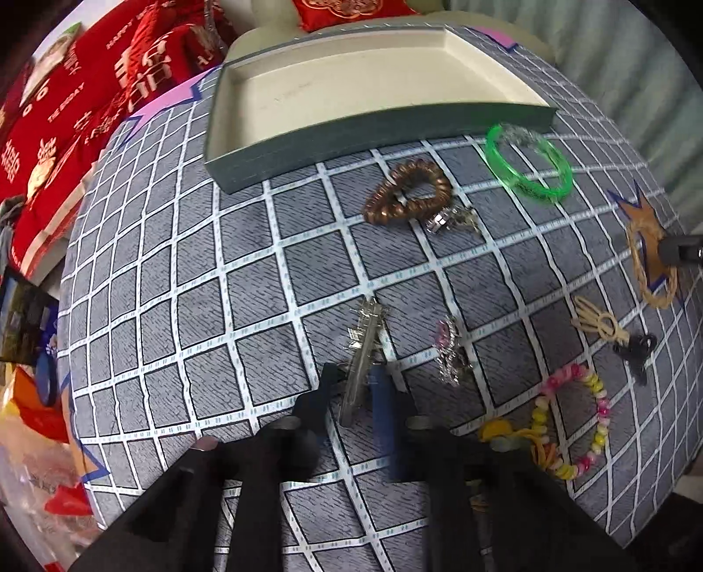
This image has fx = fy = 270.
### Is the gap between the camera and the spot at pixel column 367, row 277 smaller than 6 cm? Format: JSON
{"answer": false}

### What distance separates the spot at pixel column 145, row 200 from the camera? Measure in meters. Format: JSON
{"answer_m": 0.182}

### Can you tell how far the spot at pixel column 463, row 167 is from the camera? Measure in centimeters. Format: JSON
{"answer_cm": 16.2}

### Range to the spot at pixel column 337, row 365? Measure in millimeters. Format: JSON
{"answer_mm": 130}

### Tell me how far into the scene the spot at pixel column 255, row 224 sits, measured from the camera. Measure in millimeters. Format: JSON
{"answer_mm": 159}

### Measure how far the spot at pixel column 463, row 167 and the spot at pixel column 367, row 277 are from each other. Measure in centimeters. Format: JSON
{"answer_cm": 10.8}

